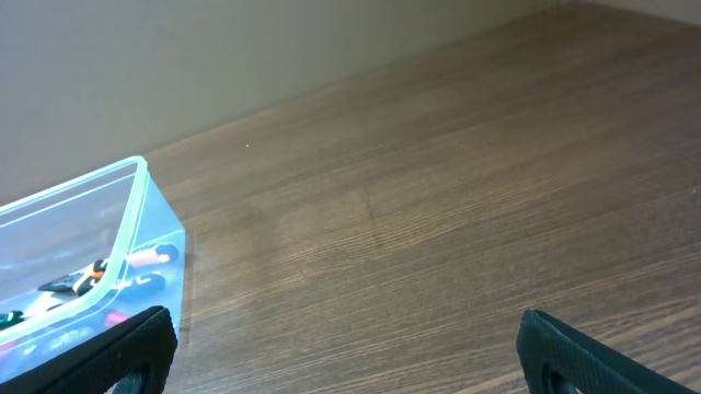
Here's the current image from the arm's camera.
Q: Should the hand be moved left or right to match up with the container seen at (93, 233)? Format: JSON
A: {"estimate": "left"}
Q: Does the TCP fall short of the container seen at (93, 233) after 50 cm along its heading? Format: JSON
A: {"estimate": false}
